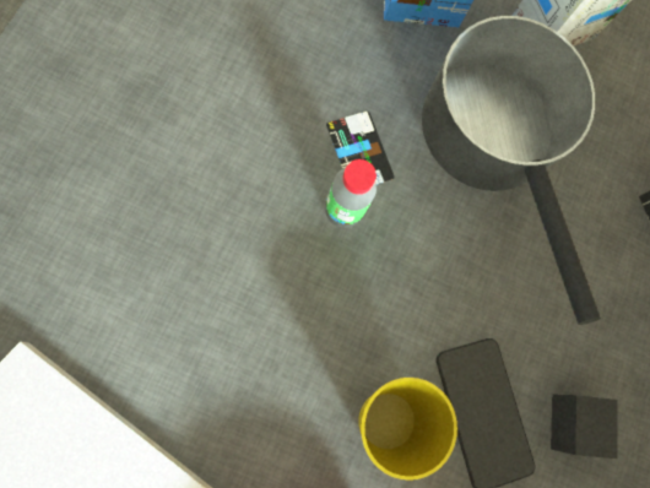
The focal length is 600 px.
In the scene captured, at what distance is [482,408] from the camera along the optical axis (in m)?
0.624

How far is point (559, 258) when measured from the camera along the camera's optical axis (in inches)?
22.25

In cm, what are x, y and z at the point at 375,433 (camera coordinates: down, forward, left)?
(19.6, 61.2, -5.3)

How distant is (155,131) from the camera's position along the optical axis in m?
0.665

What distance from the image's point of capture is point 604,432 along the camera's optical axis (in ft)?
1.920

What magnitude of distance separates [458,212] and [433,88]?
5.56 inches

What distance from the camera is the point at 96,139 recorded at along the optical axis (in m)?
0.657

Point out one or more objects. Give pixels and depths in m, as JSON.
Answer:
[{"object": "box", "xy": [68, 487], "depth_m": 0.558}, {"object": "block", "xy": [584, 426], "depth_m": 0.585}, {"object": "phone", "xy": [486, 415], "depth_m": 0.623}, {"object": "cup", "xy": [409, 428], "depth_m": 0.617}]

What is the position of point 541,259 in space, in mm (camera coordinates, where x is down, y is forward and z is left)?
(18, 677, -252)

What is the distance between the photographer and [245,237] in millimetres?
649

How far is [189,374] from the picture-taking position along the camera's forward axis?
612 mm

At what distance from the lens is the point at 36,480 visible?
0.557 meters
